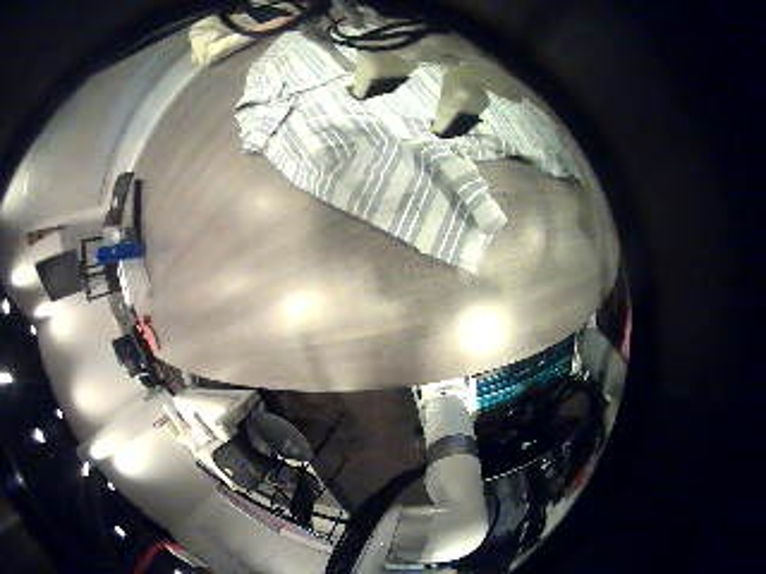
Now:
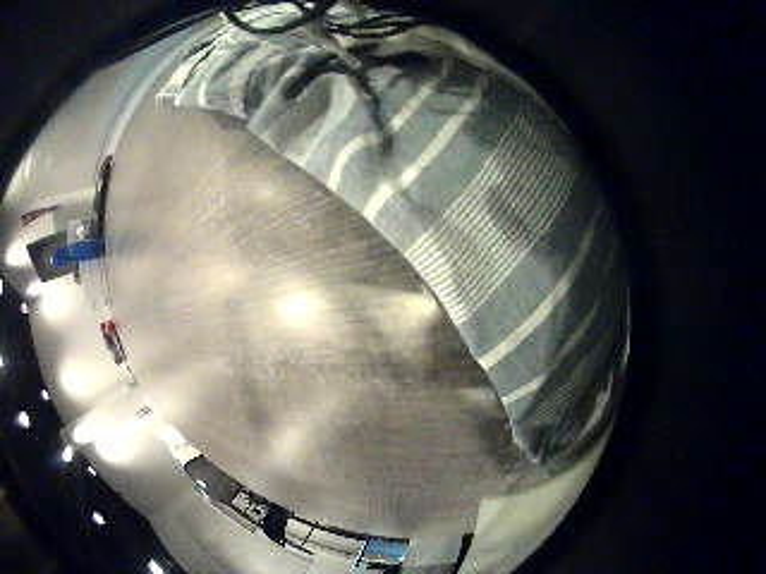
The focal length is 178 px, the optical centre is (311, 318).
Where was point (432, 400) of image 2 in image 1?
[372, 243]
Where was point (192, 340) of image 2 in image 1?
[287, 257]
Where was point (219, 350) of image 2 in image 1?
[304, 254]
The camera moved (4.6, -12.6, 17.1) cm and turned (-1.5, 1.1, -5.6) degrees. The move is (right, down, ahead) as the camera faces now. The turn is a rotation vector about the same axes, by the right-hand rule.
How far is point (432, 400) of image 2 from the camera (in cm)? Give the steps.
Match in image 1: (372, 243)
Lens distortion: too large to triangulate
Depth ≈ 5.0 cm
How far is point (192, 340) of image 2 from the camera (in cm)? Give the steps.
Match in image 1: (287, 257)
Lens distortion: too large to triangulate
Depth ≈ 10.9 cm
